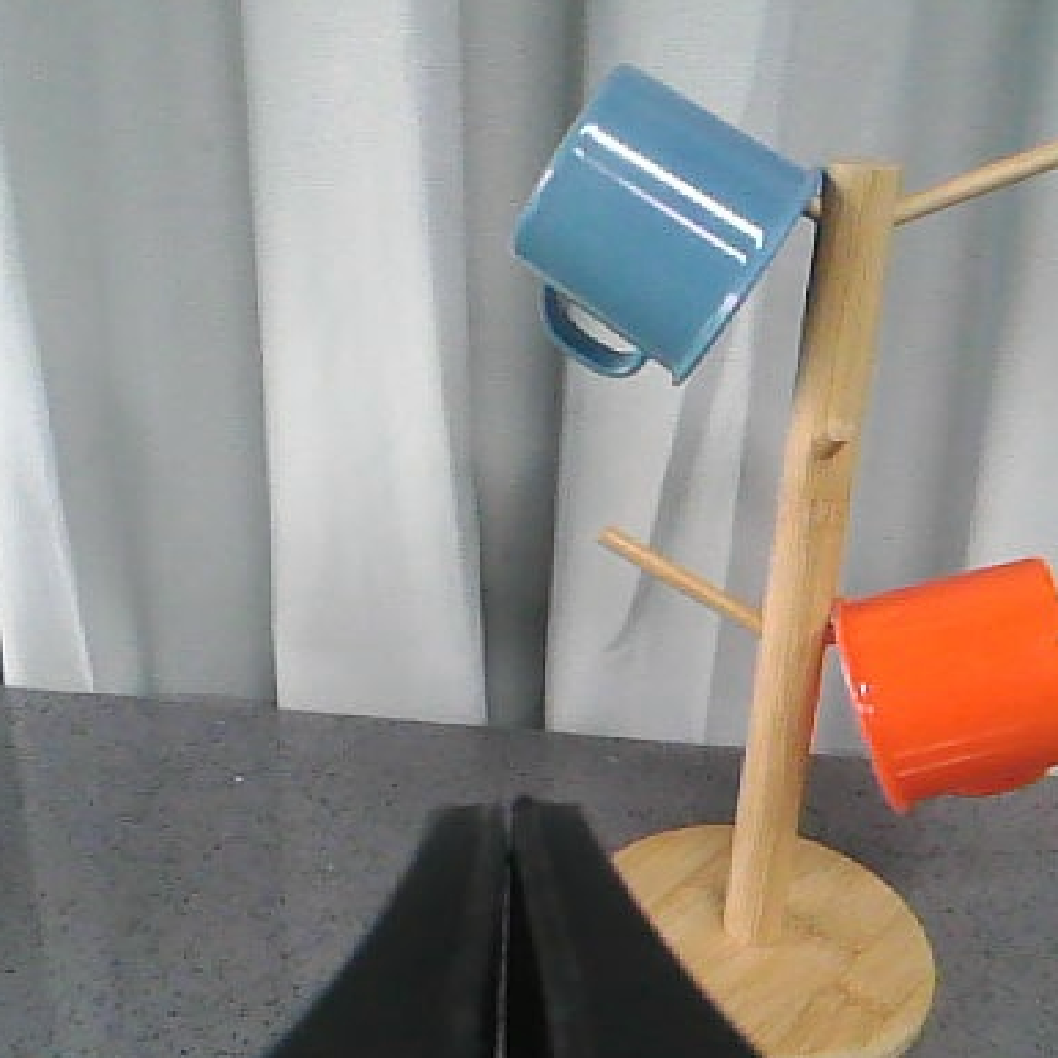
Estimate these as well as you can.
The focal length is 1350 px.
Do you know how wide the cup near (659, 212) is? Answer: 0.066 metres.
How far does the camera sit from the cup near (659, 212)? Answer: 0.374 metres.
